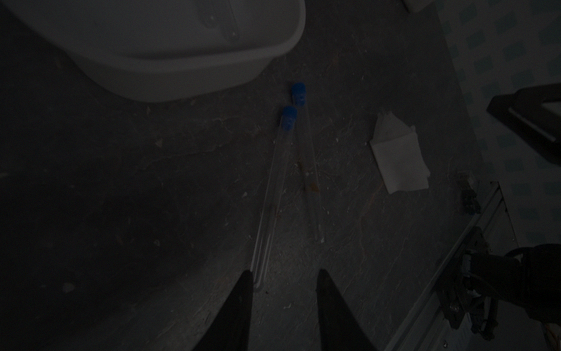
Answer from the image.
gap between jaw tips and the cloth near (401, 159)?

approximately 242 mm

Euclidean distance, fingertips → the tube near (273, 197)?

approximately 95 mm

